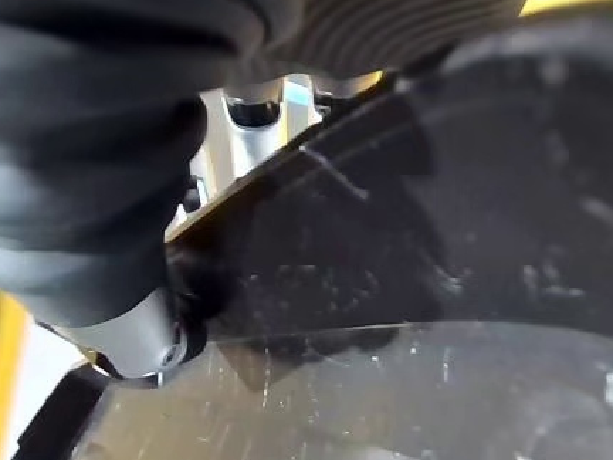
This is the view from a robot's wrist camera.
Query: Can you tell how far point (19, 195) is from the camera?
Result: 0.055 meters
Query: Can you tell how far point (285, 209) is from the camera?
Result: 0.099 meters
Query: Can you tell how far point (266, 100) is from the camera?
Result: 0.148 meters
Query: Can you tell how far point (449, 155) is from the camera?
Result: 0.091 meters
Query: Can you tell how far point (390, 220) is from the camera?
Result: 0.098 meters
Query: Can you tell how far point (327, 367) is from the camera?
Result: 0.111 meters
